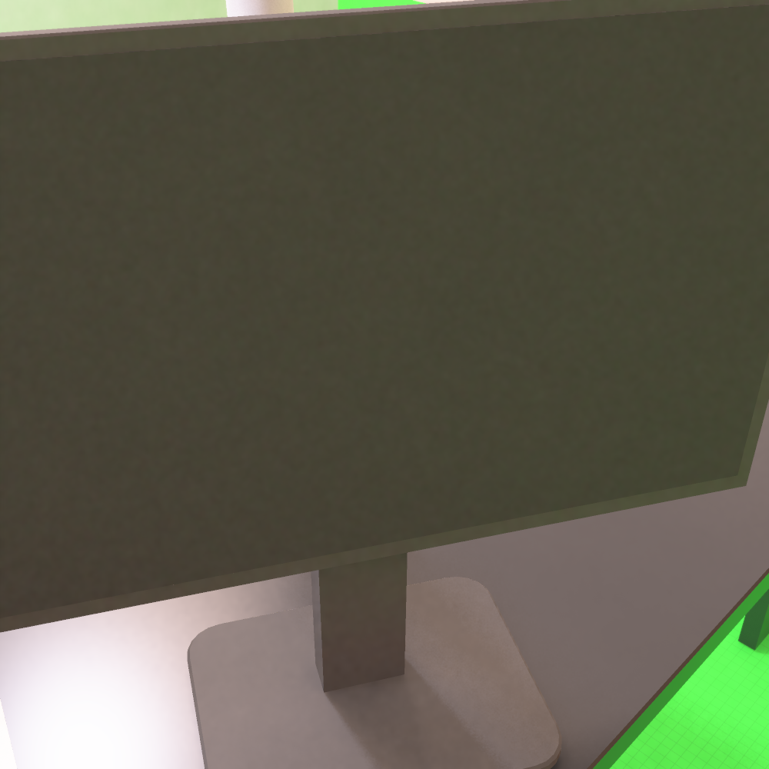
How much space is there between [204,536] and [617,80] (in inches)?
12.38

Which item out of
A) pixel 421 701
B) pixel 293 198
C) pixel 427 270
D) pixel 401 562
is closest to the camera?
pixel 293 198

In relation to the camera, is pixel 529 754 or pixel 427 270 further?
pixel 529 754

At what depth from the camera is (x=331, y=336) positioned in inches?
20.02

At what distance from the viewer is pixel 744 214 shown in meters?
0.538

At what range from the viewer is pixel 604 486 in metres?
0.622

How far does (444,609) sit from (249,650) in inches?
5.53

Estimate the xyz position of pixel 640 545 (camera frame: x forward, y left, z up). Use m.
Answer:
(0.801, -0.200, -0.126)

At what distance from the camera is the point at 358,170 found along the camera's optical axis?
0.464m

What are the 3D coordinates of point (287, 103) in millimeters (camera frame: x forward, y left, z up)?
(438, 41, 120)

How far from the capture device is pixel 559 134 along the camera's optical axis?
1.583ft

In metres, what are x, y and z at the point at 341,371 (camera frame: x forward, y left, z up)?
(0.522, 0.022, 0.007)

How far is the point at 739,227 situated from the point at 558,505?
19.3cm

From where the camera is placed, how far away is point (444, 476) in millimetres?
581

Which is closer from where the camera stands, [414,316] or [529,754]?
[414,316]

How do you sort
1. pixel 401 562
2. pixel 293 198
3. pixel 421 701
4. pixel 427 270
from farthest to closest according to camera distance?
pixel 421 701 → pixel 401 562 → pixel 427 270 → pixel 293 198

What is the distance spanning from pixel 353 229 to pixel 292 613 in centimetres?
34.5

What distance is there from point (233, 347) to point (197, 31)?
0.150 metres

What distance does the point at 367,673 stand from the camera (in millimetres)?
671

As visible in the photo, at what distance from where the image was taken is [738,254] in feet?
1.812

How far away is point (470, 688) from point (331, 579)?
0.439 feet

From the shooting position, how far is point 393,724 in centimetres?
64.9

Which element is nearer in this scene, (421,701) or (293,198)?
(293,198)
